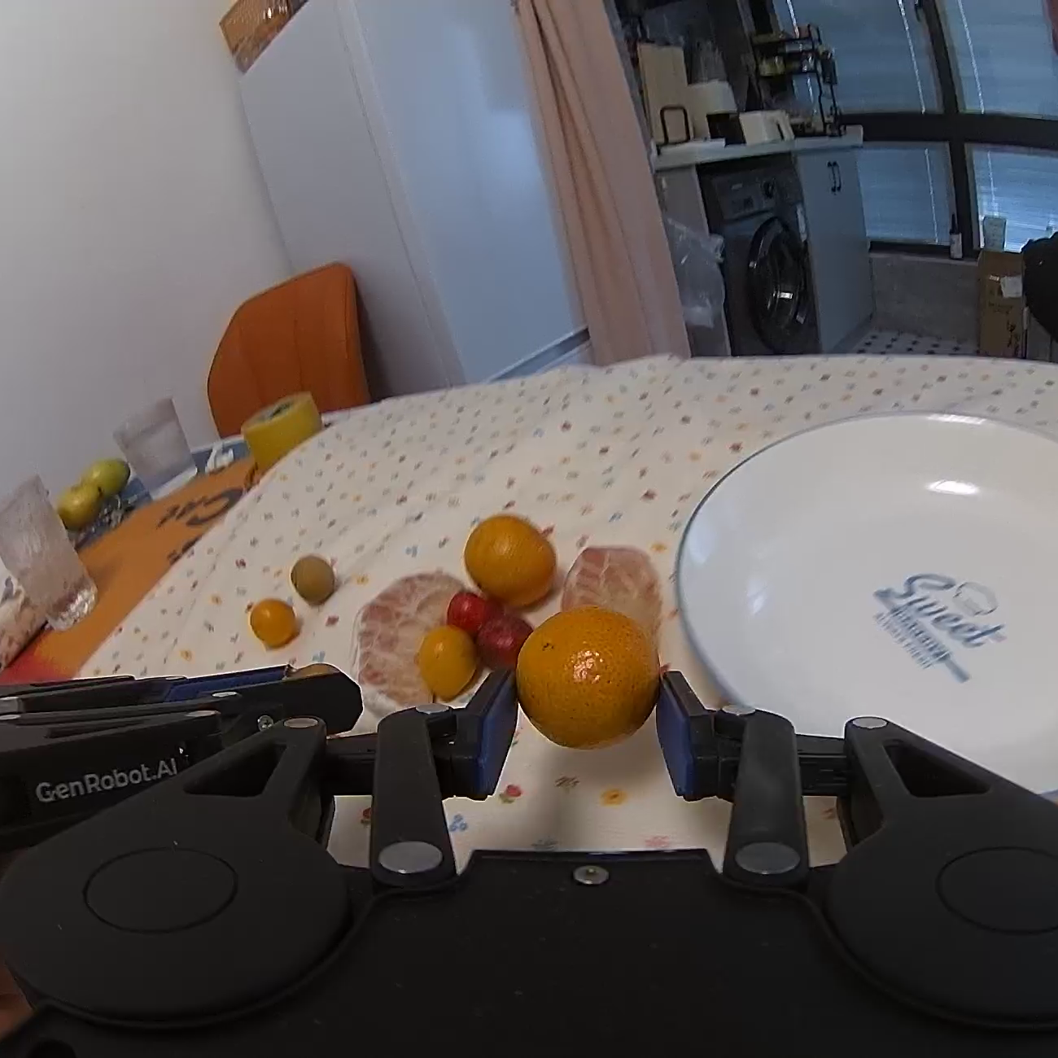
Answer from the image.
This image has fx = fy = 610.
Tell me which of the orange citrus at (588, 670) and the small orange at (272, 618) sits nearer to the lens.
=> The orange citrus.
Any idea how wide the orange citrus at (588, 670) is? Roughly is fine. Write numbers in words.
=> Thirty-three millimetres.
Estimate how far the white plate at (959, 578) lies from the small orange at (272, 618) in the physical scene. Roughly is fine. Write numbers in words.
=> Three hundred twenty-nine millimetres.
